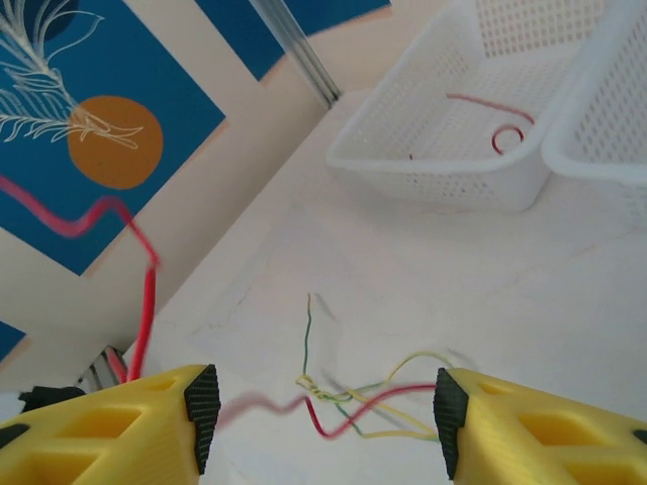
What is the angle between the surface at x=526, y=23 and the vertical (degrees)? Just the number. 13
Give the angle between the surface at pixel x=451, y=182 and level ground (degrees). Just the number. 74
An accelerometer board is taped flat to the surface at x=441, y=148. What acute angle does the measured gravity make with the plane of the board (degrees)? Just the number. 89
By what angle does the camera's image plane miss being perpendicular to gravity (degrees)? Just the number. 56
